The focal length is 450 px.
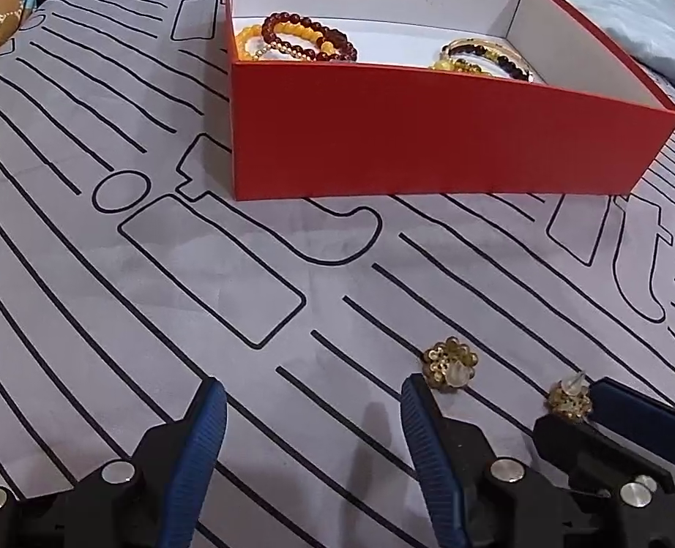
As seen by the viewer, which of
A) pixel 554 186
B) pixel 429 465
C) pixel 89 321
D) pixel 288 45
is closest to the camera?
pixel 429 465

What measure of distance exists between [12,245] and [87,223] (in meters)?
0.035

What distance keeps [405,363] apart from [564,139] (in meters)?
0.123

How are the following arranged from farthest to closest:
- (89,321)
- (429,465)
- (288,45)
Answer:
(288,45)
(89,321)
(429,465)

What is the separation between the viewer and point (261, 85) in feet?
0.441

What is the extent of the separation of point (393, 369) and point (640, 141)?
0.176 meters

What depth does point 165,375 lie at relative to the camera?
137 millimetres

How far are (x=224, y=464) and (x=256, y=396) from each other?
0.025 m

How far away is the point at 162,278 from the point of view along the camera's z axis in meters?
0.155

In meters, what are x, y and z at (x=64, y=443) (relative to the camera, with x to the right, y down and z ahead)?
(-0.086, 0.055, 0.117)

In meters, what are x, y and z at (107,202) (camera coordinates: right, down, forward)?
(-0.095, -0.030, 0.168)

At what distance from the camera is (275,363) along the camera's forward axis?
0.146 meters

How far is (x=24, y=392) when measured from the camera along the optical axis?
12.2 centimetres

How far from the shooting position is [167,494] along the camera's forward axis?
72mm

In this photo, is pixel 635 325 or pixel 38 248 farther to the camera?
pixel 635 325

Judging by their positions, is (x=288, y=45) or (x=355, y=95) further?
(x=288, y=45)

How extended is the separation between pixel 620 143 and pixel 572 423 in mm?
145

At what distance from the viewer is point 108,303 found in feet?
0.476

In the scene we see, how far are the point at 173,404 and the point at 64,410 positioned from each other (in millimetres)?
38

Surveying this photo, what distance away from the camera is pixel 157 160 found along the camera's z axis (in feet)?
0.610

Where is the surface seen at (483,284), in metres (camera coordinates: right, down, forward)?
(0.059, 0.004, 0.176)

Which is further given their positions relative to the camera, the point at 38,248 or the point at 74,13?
the point at 74,13

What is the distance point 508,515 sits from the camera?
68 millimetres
